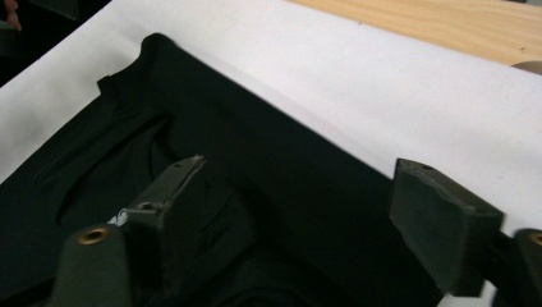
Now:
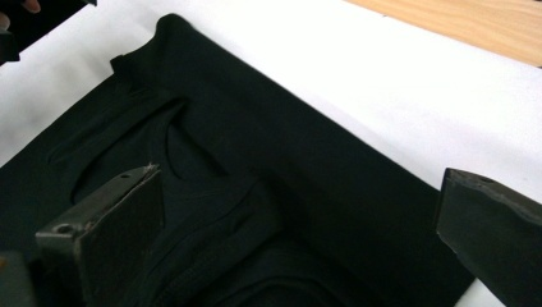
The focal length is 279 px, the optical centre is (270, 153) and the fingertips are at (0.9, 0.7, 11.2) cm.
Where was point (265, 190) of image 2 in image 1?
[242, 201]
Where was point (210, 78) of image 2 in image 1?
[193, 94]
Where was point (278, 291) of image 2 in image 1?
[256, 302]
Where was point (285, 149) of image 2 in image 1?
[264, 159]
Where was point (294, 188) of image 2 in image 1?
[271, 198]
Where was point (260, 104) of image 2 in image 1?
[240, 117]
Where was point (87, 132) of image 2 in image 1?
[74, 152]
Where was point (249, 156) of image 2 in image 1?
[229, 168]
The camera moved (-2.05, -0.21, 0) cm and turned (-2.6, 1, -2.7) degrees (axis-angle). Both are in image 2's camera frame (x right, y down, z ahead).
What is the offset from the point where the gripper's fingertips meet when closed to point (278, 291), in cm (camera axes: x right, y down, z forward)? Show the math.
Same point in image 1: (256, 302)
Lens distortion: small
Corrected for the turn = (256, 302) rotated by (2.6, -1, 2.7) degrees = (245, 285)
Shift in x = 245 − 278 = -33 px
Pixels from centre = 245 − 270 = -25 px
Depth = (focal length × move right − pixels from centre × move ahead) ÷ shift = (279 × (-2.05) − (-25) × 0) ÷ (-33) = (-571.95 − 0) ÷ (-33) = -571.95 ÷ (-33) = 17.3 cm
Right of the camera = (x − centre x) × depth ÷ focal length = (278 − 270) × 17.3 ÷ 279 = 0.5 cm
Down from the camera = (y − centre y) × depth ÷ focal length = (291 − 153) × 17.3 ÷ 279 = 8.6 cm
From the fingertips = (right, down, depth) − fingertips = (0.5, 8.6, 17.3) − (0.9, 0.7, 11.2) = (-0.4, 7.9, 6.1) cm
If I closed now, would that point be between the fingertips? no
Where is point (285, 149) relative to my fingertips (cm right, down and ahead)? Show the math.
Same point in image 1: (264, 159)
Lens distortion: small
Corrected for the turn = (264, 159) rotated by (2.6, -1, 2.7) degrees = (259, 146)
Shift in x = 259 − 285 = -26 px
Pixels from centre = 259 − 270 = -11 px
Depth = (focal length × move right − pixels from centre × move ahead) ÷ shift = (279 × (-2.05) − (-11) × 0) ÷ (-26) = (-571.95 − 0) ÷ (-26) = -571.95 ÷ (-26) = 22.0 cm
Right of the camera = (x − centre x) × depth ÷ focal length = (285 − 270) × 22.0 ÷ 279 = 1.2 cm
Down from the camera = (y − centre y) × depth ÷ focal length = (149 − 153) × 22.0 ÷ 279 = -0.3 cm
From the fingertips = (right, down, depth) − fingertips = (1.2, -0.3, 22.0) − (0.9, 0.7, 11.2) = (0.3, -1.0, 10.8) cm
If I closed now, would that point be between the fingertips? no
